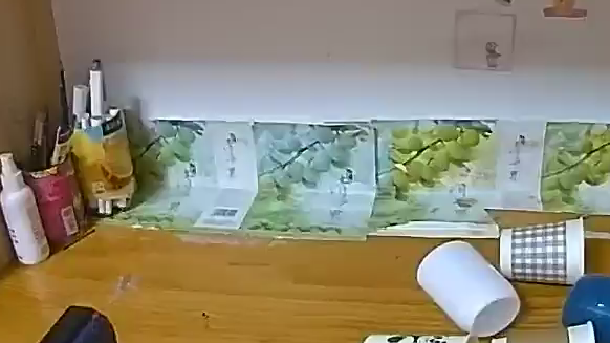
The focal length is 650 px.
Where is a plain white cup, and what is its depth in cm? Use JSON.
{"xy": [456, 275], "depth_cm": 57.7}
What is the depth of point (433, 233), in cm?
73.0
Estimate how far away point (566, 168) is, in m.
0.781
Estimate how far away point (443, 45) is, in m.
0.737
